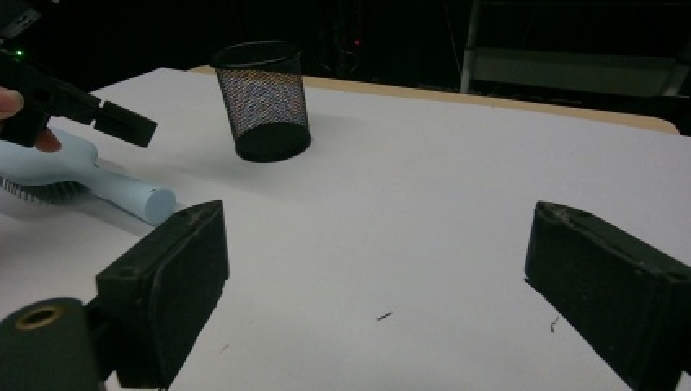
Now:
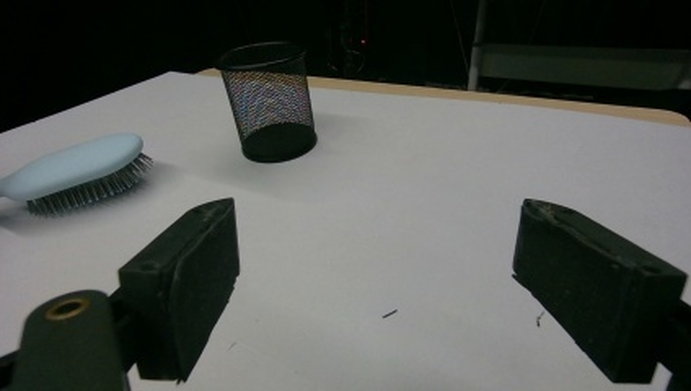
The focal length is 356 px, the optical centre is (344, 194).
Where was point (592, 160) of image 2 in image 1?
[584, 165]
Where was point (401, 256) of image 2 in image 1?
[396, 258]
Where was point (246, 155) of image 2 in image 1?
[239, 154]
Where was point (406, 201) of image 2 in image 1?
[401, 202]
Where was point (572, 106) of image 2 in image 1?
[564, 111]
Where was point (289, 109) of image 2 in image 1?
[283, 109]
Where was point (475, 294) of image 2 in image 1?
[469, 296]
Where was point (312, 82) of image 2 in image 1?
[307, 82]
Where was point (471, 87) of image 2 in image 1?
[463, 90]
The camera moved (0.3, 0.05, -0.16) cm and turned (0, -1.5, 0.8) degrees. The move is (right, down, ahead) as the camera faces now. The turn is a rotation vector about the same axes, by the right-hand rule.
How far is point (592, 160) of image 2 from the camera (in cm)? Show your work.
Match in image 1: (584, 165)
Lens distortion: small
Without the rotation = (584, 165) rotated by (0, 1.5, -0.8) degrees = (597, 161)
Shift in x = 597 - 592 = 5 px, too small to triangulate
Depth by eye ~ 31.5 cm
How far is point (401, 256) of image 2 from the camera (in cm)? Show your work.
Match in image 1: (396, 258)
Lens distortion: small
Without the rotation = (396, 258) rotated by (0, 1.5, -0.8) degrees = (406, 257)
Shift in x = 406 - 401 = 5 px, too small to triangulate
Depth by eye ~ 24.3 cm
